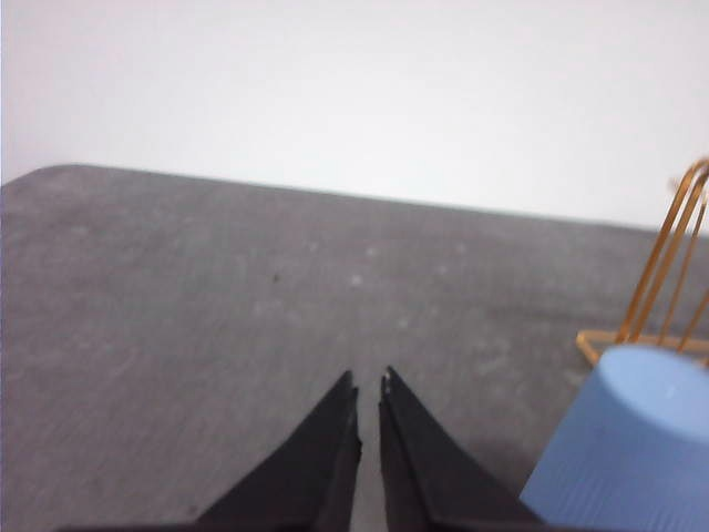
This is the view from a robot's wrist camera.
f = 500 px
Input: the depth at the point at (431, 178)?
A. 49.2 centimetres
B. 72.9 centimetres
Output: B
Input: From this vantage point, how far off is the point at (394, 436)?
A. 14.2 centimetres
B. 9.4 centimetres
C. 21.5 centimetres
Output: B
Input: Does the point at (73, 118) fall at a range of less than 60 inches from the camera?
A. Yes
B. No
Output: A
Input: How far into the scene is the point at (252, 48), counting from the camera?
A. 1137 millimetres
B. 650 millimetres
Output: B
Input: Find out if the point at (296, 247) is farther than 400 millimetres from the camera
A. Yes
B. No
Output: A
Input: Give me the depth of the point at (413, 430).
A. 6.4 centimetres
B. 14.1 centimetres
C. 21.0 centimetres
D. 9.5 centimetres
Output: D
